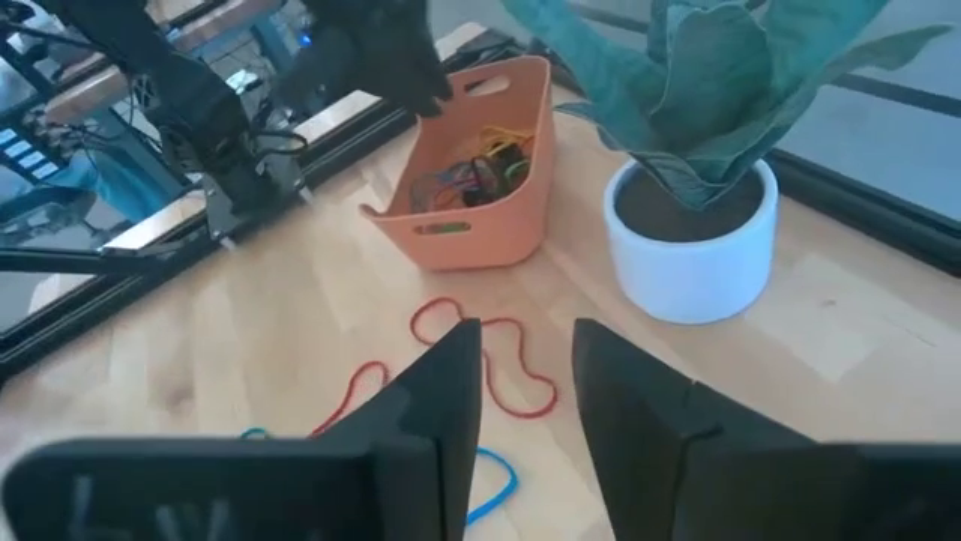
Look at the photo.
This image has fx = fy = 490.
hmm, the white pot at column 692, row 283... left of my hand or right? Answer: Right.
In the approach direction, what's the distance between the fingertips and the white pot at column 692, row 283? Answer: Around 6.7 inches.
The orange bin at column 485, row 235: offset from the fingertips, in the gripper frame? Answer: Left by 0.2 inches, down by 2.0 inches and forward by 10.0 inches.
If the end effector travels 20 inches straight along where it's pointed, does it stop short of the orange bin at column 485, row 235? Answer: No.
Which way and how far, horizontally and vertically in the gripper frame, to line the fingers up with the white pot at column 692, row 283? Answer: Right by 4.6 inches and down by 2.1 inches.
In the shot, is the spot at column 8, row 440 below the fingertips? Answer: Yes.
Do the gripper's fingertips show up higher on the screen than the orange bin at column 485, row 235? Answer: No.
